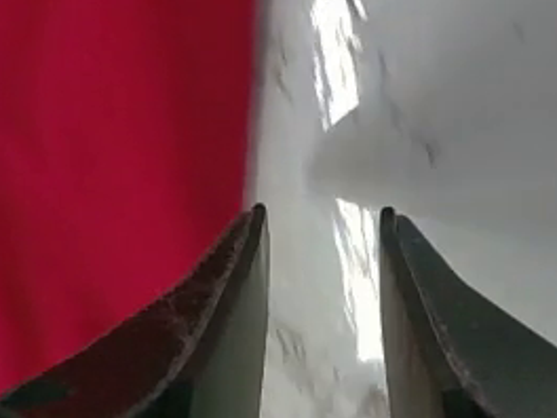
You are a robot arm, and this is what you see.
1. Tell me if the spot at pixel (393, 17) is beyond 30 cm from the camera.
no
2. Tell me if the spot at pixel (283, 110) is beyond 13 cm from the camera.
yes
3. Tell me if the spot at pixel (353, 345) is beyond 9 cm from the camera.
yes
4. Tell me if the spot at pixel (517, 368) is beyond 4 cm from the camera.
yes
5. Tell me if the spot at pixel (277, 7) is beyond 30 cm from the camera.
no
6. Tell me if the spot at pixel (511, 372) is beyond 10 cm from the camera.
no
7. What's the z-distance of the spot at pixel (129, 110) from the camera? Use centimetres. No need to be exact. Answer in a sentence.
The camera is 17 cm from the spot at pixel (129, 110).
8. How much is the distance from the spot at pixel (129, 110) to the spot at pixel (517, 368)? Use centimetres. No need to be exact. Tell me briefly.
Around 11 cm, point to point.
